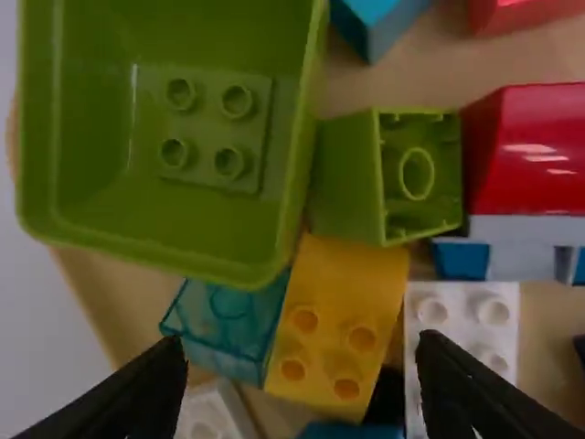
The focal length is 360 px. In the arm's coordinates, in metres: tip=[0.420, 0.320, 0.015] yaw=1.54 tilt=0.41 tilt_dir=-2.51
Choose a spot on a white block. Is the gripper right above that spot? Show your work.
White block: pixel (462, 333)
Where the gripper would land: (313, 331)
Offset right in the image ≈ 0.044 m
Offset up in the image ≈ -0.002 m
Image right, in the arm's axes = (cos(yaw), sin(yaw)) = (cos(1.54), sin(1.54)) = (0.031, 1.000)
Image up, in the arm's axes = (-sin(yaw), cos(yaw)) = (-1.000, 0.031)
Move = offset right × image right + offset up × image up = 0.044 × (0.031, 1.000) + (-0.002) × (-1.000, 0.031) = (0.003, 0.044) m
New position = tip + move = (0.420, 0.320) + (0.003, 0.044) = (0.423, 0.364) m
Distance to move = √(0.003² + 0.044²) = 0.044 m
Lined up (within 0.02 m)? 0.044 ≥ 0.02, so no
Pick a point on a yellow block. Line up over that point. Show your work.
Yellow block: pixel (345, 321)
Where the gripper would land: (313, 331)
Offset right in the image ≈ 0.010 m
Offset up in the image ≈ 0.003 m
Image right, in the arm's axes = (cos(yaw), sin(yaw)) = (cos(1.54), sin(1.54)) = (0.031, 1.000)
Image up, in the arm's axes = (-sin(yaw), cos(yaw)) = (-1.000, 0.031)
Move = offset right × image right + offset up × image up = 0.010 × (0.031, 1.000) + 0.003 × (-1.000, 0.031) = (-0.003, 0.010) m
New position = tip + move = (0.420, 0.320) + (-0.003, 0.010) = (0.417, 0.330) m
Distance to move = √((-0.003)² + 0.010²) = 0.010 m
Lined up already (within 0.02 m)? 0.010 < 0.02, so yes
